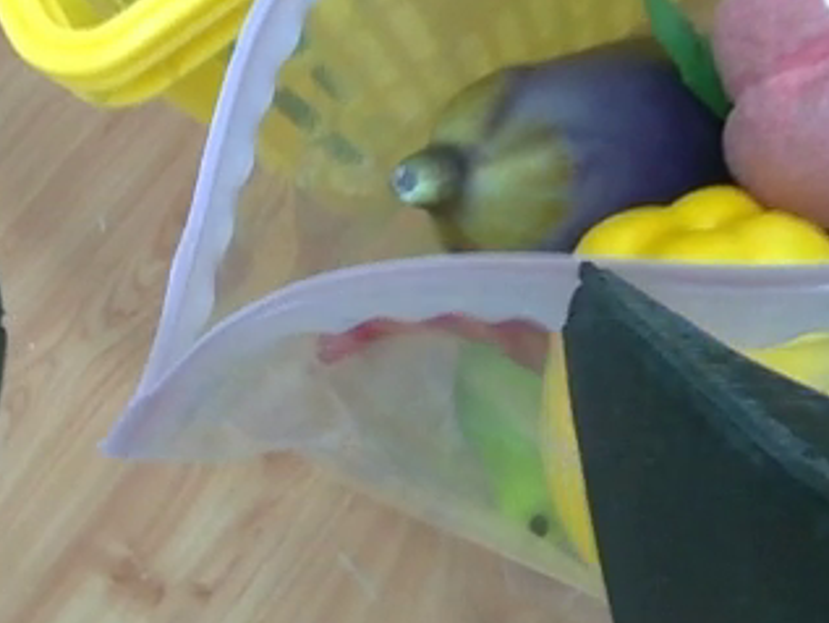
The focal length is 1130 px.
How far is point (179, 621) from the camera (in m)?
0.458
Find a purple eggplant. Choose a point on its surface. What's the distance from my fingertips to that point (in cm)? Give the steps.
Where the fingertips would meet: pixel (284, 288), depth ≈ 14.9 cm
Purple eggplant: pixel (579, 137), depth ≈ 25.0 cm
Ahead = object depth − fingertip depth = 25.0 − 14.9 = 10.1 cm
Right of the fingertips ≈ 6.4 cm
Down from the fingertips ≈ -2.1 cm
Straight-line distance = √(ahead² + right² + down²) = √(10.1² + 6.4² + (-2.1)²) = 12.1 cm
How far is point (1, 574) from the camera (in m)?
0.489
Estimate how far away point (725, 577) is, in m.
0.095
